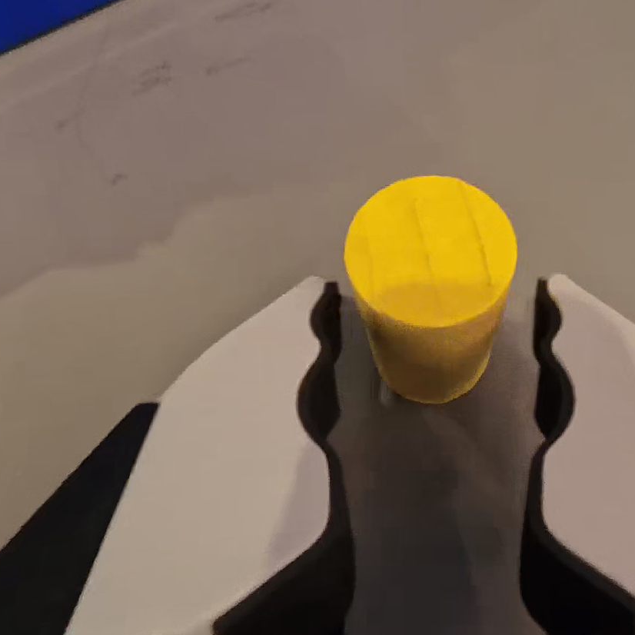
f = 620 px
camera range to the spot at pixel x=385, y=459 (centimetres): 15.5
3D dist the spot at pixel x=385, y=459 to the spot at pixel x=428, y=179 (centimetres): 7.4
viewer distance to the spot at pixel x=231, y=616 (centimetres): 6.7
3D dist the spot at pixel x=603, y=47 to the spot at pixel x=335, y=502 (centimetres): 18.0
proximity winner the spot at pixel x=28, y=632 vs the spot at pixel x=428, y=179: spot at pixel x=28, y=632
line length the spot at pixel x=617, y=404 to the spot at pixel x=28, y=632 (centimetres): 7.7
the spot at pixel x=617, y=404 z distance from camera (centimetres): 8.5
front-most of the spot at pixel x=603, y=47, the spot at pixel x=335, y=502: spot at pixel x=335, y=502
